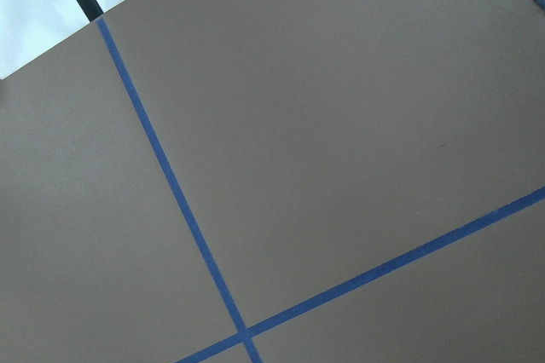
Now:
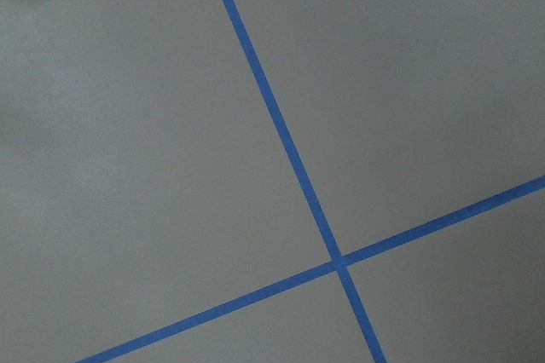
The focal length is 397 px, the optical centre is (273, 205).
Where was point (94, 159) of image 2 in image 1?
[33, 252]
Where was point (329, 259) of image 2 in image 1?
[235, 332]
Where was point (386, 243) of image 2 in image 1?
[284, 314]
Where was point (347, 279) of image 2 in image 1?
[252, 350]
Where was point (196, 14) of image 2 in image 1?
[111, 118]
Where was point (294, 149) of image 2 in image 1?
[200, 233]
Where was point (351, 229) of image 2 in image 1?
[253, 303]
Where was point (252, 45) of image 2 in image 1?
[159, 143]
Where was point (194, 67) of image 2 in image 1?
[112, 165]
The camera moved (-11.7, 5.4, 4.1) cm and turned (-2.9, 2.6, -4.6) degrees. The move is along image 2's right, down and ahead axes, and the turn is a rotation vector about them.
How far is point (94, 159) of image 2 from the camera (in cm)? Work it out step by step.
In image 1: (33, 252)
Lens distortion: small
With the camera's turn undone = (33, 252) rotated by (2.9, -2.6, 4.6) degrees = (6, 212)
Shift in x = 6 - 94 = -88 px
Pixels from centre = 6 - 273 = -267 px
Depth = (focal length × move right - pixels from centre × move ahead) / shift = (397 × (-11.7) - (-267) × 4.1) / (-88) = (-4644.9 - (-1094.7)) / (-88) = -3550.2 / (-88) = 40.3 cm
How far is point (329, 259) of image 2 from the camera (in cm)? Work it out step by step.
In image 1: (235, 332)
Lens distortion: small
With the camera's turn undone = (235, 332) rotated by (2.9, -2.6, 4.6) degrees = (208, 307)
Shift in x = 208 - 329 = -121 px
Pixels from centre = 208 - 273 = -65 px
Depth = (focal length × move right - pixels from centre × move ahead) / shift = (397 × (-11.7) - (-65) × 4.1) / (-121) = (-4644.9 - (-266.5)) / (-121) = -4378.4 / (-121) = 36.2 cm
